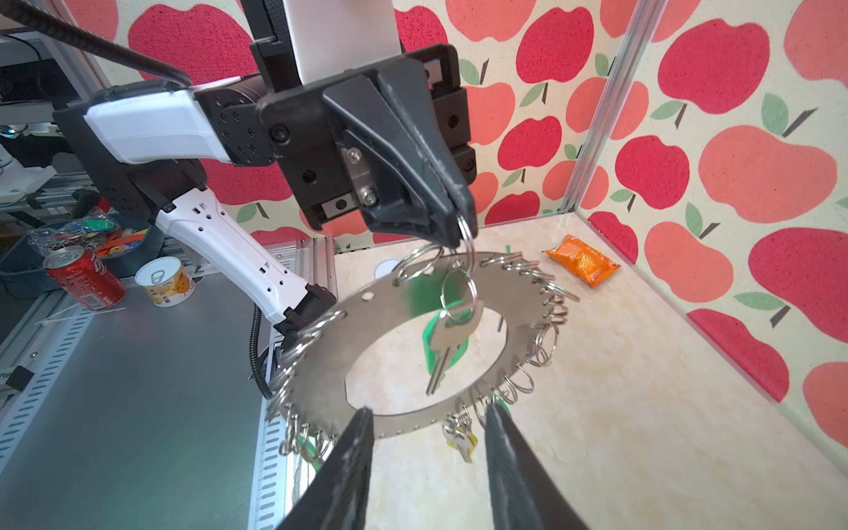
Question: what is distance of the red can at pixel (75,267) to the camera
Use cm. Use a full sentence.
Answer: The red can at pixel (75,267) is at a depth of 53.3 cm.

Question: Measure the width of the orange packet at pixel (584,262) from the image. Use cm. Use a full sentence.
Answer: The orange packet at pixel (584,262) has a width of 7.6 cm.

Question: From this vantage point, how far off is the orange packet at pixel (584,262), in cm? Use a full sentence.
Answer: The depth of the orange packet at pixel (584,262) is 68.0 cm.

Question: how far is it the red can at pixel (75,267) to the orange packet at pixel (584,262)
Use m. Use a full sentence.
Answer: In the real scene, the red can at pixel (75,267) and the orange packet at pixel (584,262) are separated by 1.001 m, point to point.

